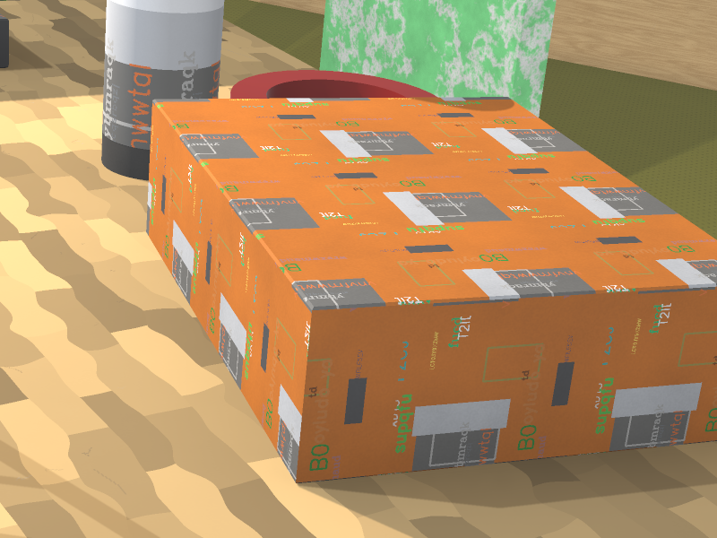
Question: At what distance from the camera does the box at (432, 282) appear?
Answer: ~461 mm

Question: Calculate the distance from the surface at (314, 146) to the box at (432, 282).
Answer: ~130 mm

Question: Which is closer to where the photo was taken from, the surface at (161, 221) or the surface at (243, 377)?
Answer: the surface at (243, 377)

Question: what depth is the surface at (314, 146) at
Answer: ~574 mm

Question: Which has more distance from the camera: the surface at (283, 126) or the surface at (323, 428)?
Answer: the surface at (283, 126)

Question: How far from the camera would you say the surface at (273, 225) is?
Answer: ~493 mm

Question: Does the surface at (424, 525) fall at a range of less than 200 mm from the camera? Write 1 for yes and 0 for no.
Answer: 0

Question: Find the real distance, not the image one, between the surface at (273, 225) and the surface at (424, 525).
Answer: ~113 mm

